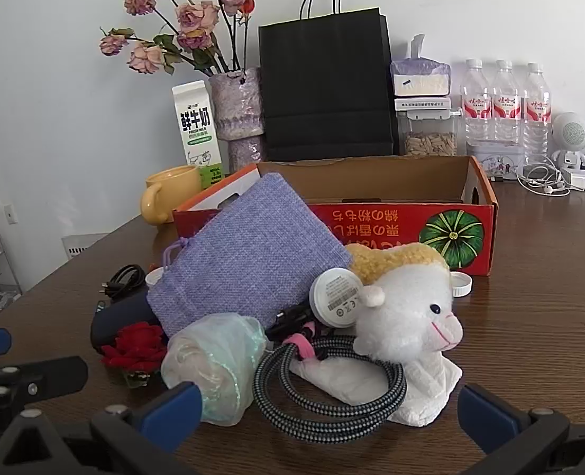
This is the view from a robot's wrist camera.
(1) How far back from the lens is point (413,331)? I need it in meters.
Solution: 0.201 m
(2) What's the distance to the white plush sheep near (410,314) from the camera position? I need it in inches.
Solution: 8.0 in
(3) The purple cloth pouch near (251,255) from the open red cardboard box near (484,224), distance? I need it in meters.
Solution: 0.198 m
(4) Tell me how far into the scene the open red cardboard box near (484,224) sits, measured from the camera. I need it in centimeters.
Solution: 31.2 cm
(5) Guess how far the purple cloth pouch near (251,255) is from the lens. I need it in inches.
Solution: 11.1 in
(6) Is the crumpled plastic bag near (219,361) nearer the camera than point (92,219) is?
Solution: Yes
